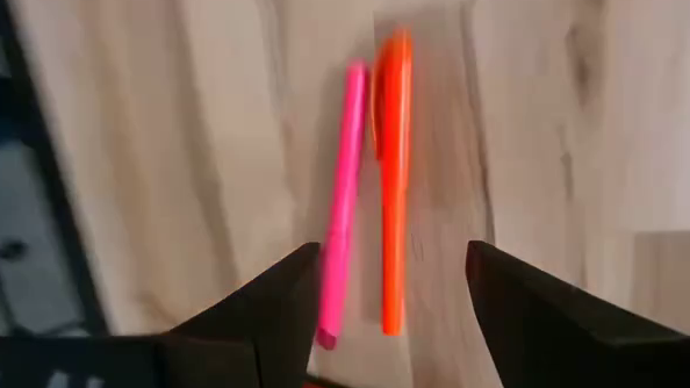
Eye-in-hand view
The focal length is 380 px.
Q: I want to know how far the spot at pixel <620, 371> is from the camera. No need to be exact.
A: Approx. 50 mm.
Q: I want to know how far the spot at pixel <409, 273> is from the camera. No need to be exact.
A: Approx. 180 mm.
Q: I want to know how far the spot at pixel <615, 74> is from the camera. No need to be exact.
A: Approx. 139 mm.
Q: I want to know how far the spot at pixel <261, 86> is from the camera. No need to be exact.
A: Approx. 179 mm.
